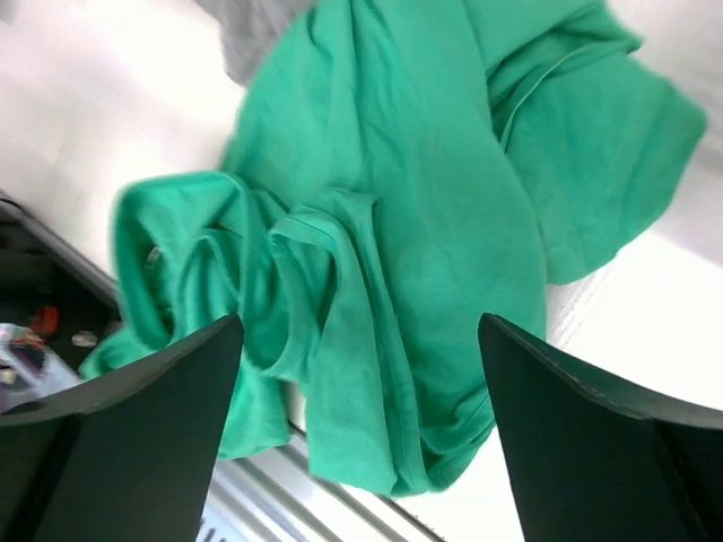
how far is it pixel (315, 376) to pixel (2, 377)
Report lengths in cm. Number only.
36.4
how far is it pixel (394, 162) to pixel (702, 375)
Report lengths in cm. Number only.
19.0
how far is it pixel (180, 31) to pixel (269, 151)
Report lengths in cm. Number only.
15.0
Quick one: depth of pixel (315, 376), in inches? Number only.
8.5
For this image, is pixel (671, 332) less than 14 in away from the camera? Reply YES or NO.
YES.
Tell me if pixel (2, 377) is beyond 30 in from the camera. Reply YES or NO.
NO.
